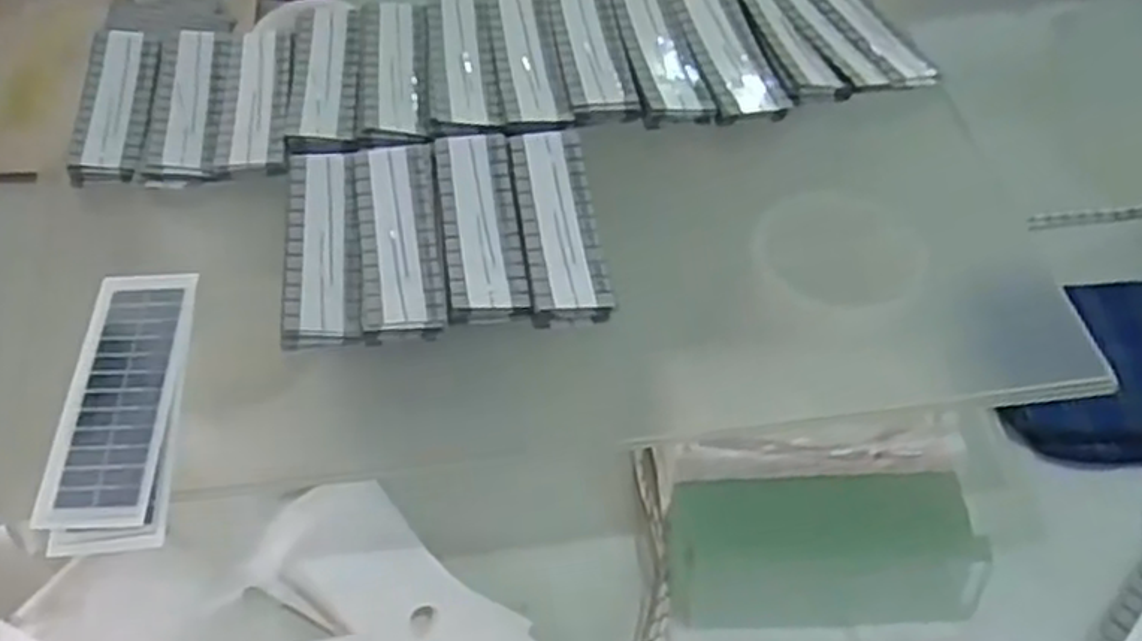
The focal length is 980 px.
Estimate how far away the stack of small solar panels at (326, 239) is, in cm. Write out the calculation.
Edges: (321, 153), (321, 346)
Physical size ≈ 10.2 cm
Size in the image = 346 − 153 = 193 px
Distance = focal length × physical size ÷ size in the image = 980 × 10.2 ÷ 193 = 51.8 cm
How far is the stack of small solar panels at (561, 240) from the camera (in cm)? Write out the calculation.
Edges: (546, 132), (577, 324)
Physical size ≈ 10.4 cm
Size in the image = √((577 − 546)² + (324 − 132)²) = 194 px
Distance = focal length × physical size ÷ size in the image = 980 × 10.4 ÷ 194 = 52.5 cm
